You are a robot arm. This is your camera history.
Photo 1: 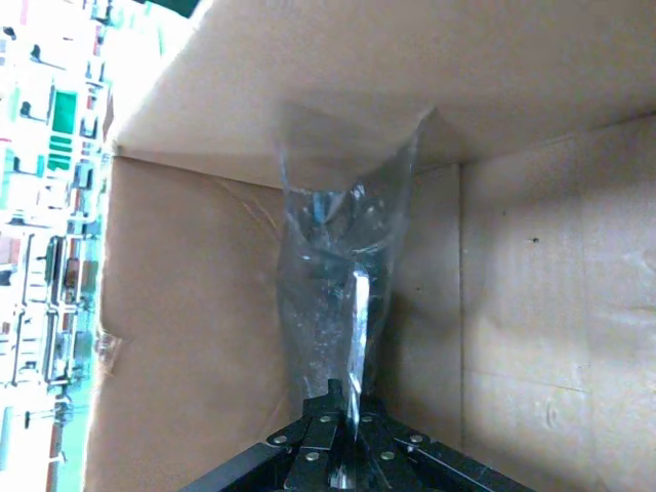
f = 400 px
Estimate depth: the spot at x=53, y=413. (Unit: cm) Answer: 601.0
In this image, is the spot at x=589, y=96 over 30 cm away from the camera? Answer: no
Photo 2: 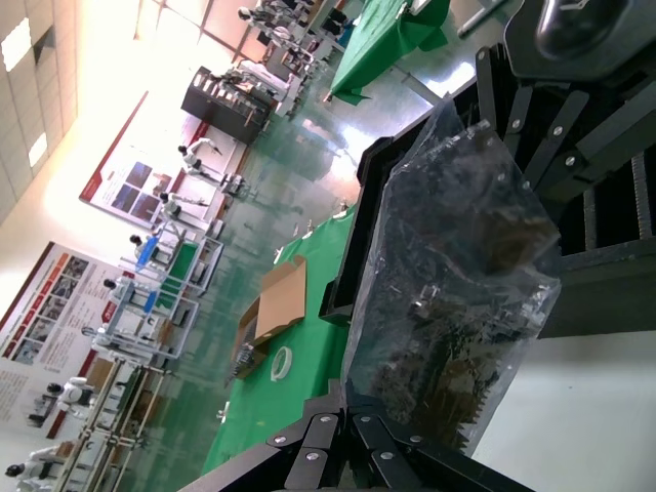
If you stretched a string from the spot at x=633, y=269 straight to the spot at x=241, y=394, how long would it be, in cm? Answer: 117.7
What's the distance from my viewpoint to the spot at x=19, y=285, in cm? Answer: 654.3
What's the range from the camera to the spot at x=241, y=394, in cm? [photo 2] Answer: 126.6
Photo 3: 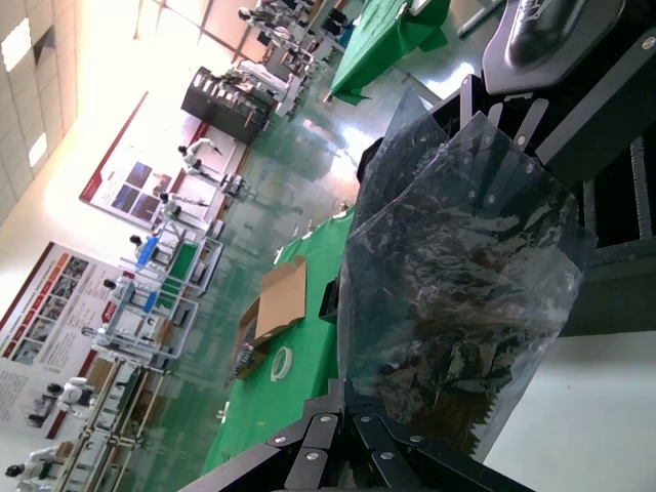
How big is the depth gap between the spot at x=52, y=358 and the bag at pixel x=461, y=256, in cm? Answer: 634.1
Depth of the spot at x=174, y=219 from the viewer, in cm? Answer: 698.6
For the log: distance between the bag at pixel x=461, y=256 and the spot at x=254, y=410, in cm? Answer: 106.6
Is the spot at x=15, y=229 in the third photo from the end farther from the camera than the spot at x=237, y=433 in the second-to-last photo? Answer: yes
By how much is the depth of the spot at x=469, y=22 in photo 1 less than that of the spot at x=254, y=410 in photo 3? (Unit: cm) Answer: 101.5
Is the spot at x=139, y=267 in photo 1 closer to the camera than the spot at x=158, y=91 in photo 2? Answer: yes
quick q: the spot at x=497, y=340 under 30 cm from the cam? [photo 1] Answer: yes
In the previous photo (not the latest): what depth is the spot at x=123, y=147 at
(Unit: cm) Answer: 756.1
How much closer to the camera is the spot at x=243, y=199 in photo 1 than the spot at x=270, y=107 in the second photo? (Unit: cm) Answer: 736.9
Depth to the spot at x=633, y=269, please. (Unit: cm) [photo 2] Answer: 30.3
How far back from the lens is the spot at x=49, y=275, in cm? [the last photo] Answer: 674.5
